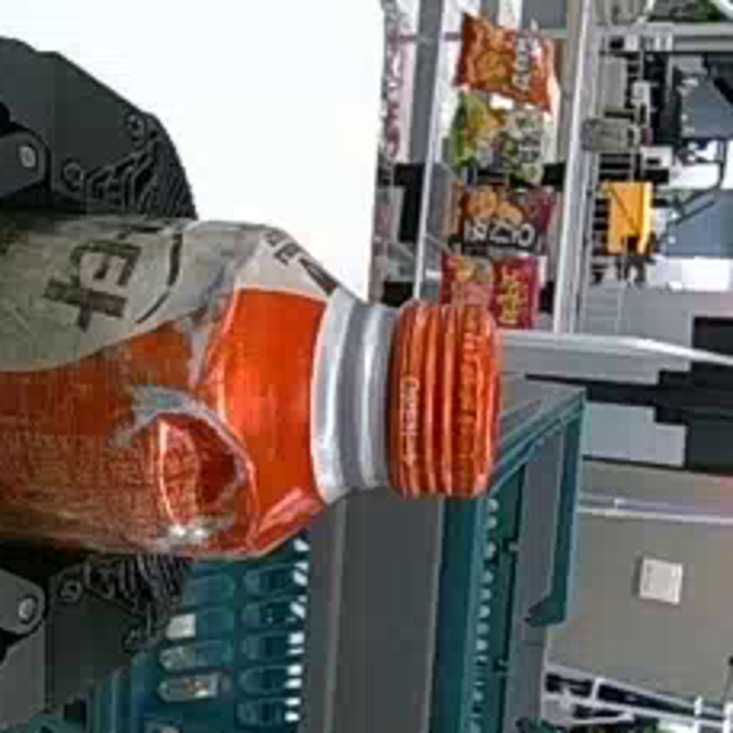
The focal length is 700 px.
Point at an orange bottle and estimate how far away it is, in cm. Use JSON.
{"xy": [148, 392], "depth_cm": 11.5}
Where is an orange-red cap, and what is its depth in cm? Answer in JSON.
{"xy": [449, 350], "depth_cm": 13.0}
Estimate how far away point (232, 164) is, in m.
0.498
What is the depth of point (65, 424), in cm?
11.8
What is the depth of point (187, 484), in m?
0.119
